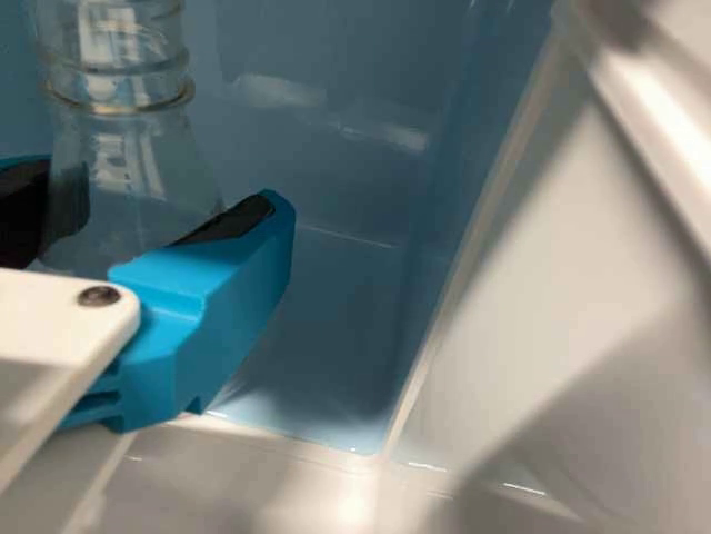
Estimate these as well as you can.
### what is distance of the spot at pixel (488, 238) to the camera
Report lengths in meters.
I'd estimate 0.099 meters.

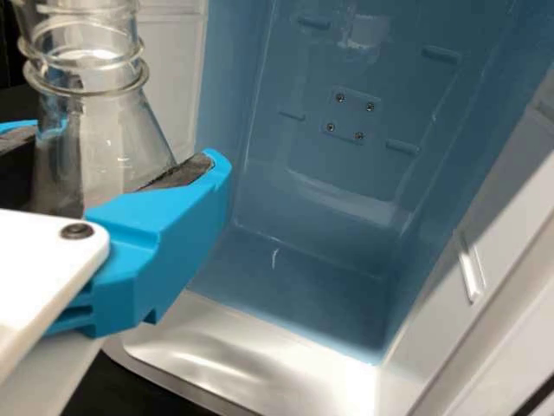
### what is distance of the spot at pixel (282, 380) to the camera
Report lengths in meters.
I'd estimate 0.310 meters.

